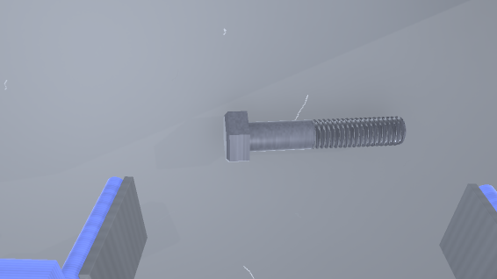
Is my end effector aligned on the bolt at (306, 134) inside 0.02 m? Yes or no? Yes
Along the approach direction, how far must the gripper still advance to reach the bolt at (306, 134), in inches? 1.3 in
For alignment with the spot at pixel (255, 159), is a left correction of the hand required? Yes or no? Yes
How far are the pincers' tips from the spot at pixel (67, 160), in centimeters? 8.1 cm
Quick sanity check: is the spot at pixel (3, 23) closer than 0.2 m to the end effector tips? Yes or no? Yes
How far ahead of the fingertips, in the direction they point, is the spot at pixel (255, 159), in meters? 0.041 m
